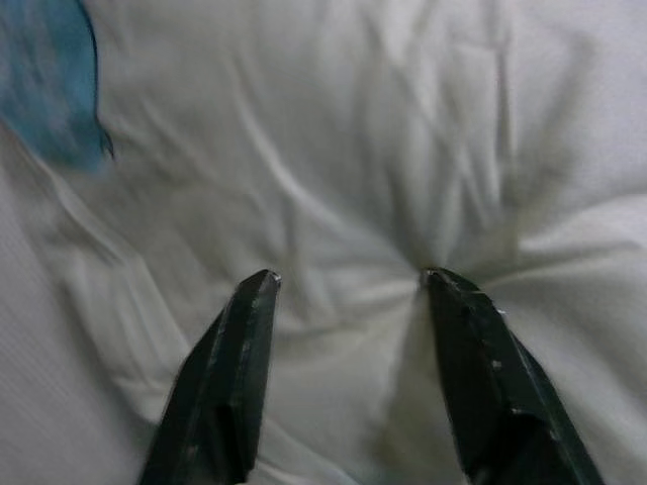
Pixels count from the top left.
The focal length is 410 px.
Q: Measure the surface at 471,352 to the surface at 243,286, straight line. A rough figure will do.
A: approximately 53 mm
Q: The surface at 380,372: less than 300 mm from camera?
A: yep
Q: How far into the scene is the surface at 506,162, counting from the camera? A rough figure will do.
A: approximately 95 mm
